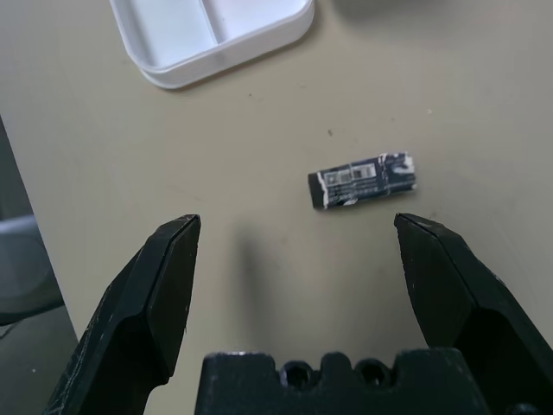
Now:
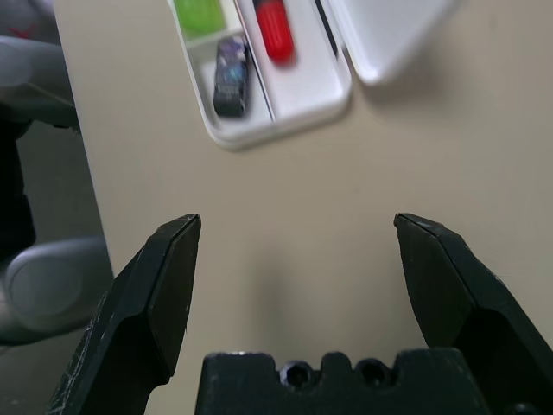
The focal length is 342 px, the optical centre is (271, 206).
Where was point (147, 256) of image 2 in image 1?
on the gripper
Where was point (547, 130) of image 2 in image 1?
out of view
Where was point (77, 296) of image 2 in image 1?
[43, 274]
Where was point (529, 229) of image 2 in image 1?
[550, 167]
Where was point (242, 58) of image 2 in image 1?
out of view
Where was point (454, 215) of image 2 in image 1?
[453, 154]
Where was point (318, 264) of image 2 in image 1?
[283, 226]
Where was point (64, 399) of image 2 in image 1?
on the gripper
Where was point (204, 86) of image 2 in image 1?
[131, 7]
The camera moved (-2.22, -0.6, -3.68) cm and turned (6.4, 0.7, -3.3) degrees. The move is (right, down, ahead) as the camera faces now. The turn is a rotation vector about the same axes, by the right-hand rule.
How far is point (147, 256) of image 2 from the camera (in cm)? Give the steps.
Match in image 1: it moves with the camera, so can't triangulate
Estimated depth ≈ 9.1 cm
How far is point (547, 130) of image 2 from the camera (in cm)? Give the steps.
Match in image 1: out of view, so can't triangulate
Estimated depth ≈ 18.4 cm
